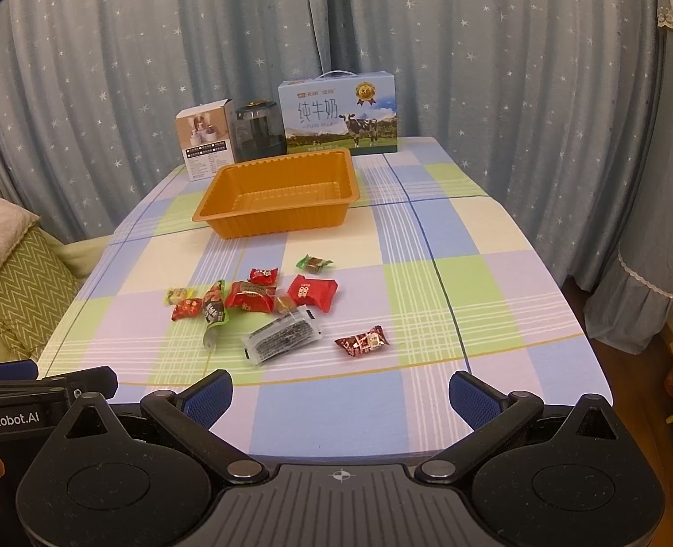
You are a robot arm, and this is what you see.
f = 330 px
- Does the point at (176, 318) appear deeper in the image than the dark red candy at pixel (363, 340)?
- Yes.
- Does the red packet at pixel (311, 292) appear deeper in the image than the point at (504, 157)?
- No.
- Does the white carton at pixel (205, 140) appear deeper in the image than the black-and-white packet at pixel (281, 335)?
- Yes.
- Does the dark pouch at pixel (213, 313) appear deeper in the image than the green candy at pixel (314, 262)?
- No.
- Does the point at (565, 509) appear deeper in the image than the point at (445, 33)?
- No.
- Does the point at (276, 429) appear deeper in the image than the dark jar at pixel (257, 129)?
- No.
